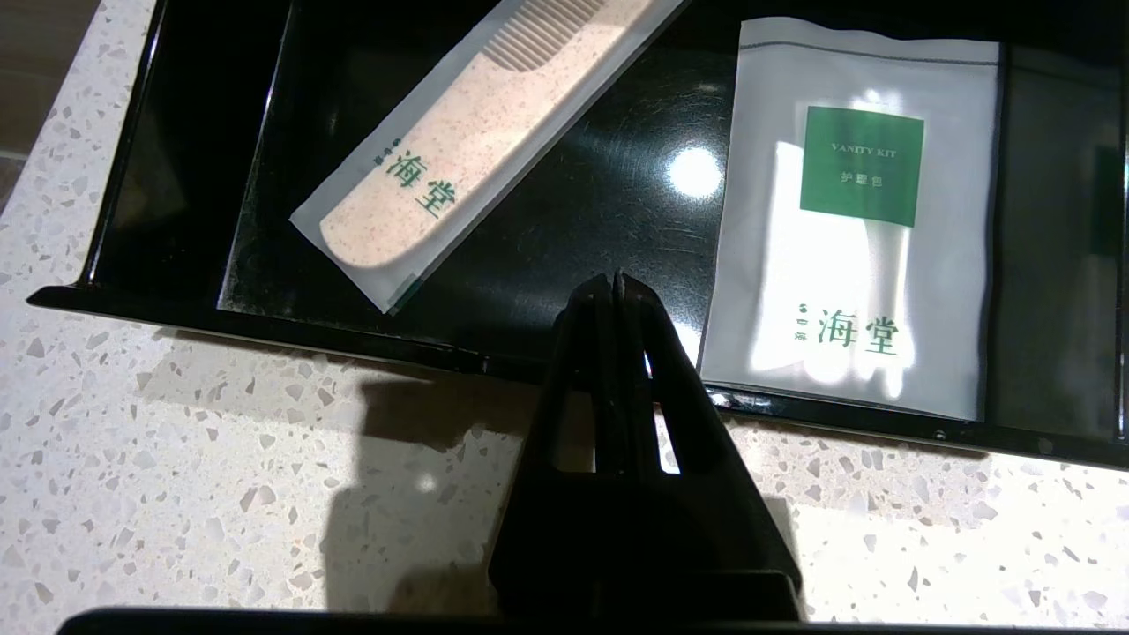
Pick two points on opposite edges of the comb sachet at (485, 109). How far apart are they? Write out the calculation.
Actual size ≈ 4.0 cm
Edges: (438, 63), (537, 160)
Apparent size = √((537 − 438)² + (160 − 63)²) = 139 px
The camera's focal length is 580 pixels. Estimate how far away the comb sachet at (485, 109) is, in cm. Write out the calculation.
Depth = focal length × actual size ÷ apparent size = 580 × 4.0 ÷ 139 = 16.7 cm
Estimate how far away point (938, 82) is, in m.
0.15
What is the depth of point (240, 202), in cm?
16.0
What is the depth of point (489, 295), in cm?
15.4
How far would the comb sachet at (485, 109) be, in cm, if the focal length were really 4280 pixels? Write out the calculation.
Depth = focal length × actual size ÷ apparent size = 4280 × 4.0 ÷ 139 = 123.2 cm
